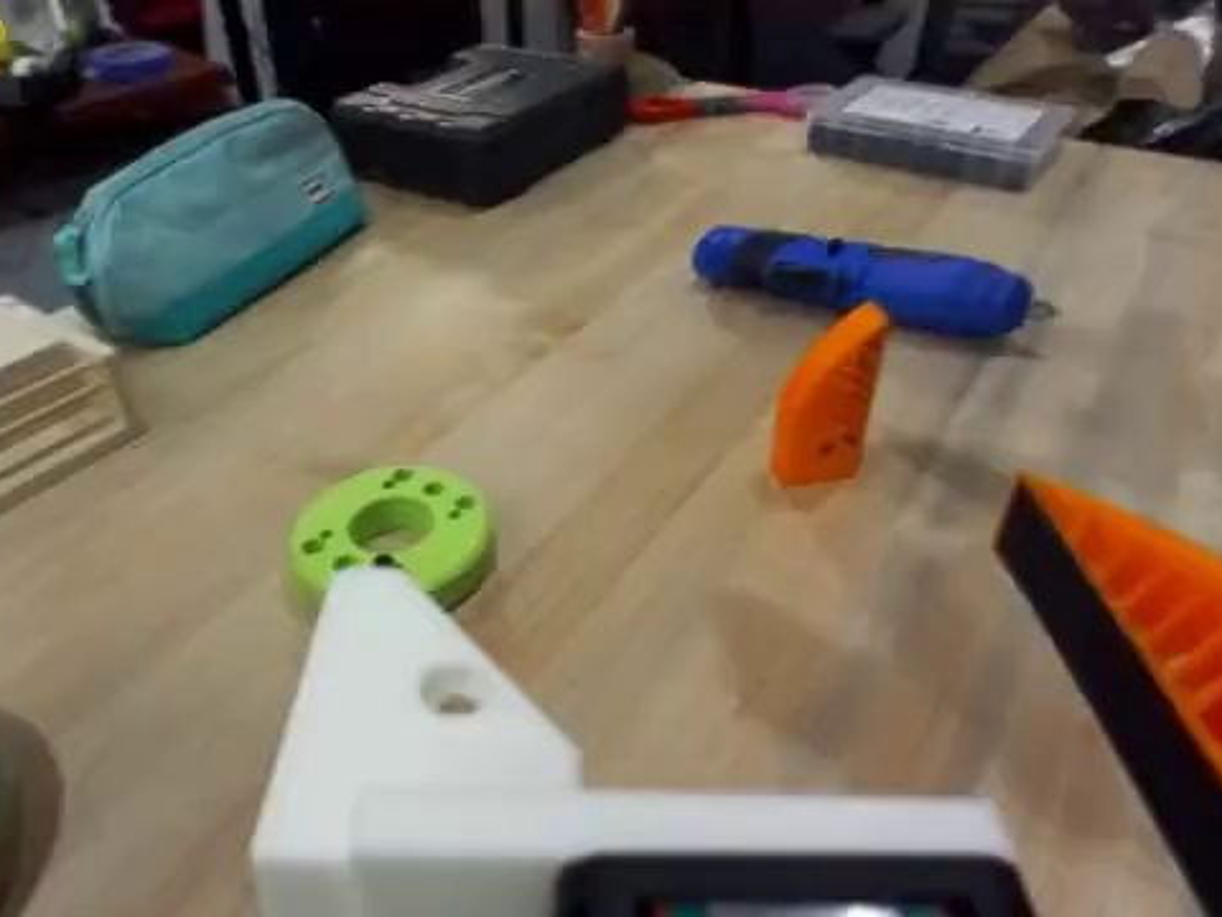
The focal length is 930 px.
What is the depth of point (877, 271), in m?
0.555
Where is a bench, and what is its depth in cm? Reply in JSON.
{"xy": [609, 436], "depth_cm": 49.2}
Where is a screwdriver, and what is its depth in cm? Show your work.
Pixel: (864, 276)
Endpoints: (694, 259), (1034, 307)
Apparent size = sqrt((1034 - 694)^2 + (307 - 259)^2) = 343 px
True size ≈ 20.5 cm
Distance = focal length * true size / apparent size = 930 * 20.5 / 343 = 55.6 cm
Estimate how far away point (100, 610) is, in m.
0.401
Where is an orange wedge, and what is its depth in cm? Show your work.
Pixel: (831, 396)
Endpoints: (806, 485), (843, 313)
Apparent size = sqrt((843 - 806)^2 + (485 - 313)^2) = 176 px
True size ≈ 8.5 cm
Distance = focal length * true size / apparent size = 930 * 8.5 / 176 = 44.9 cm
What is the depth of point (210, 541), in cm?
43.5
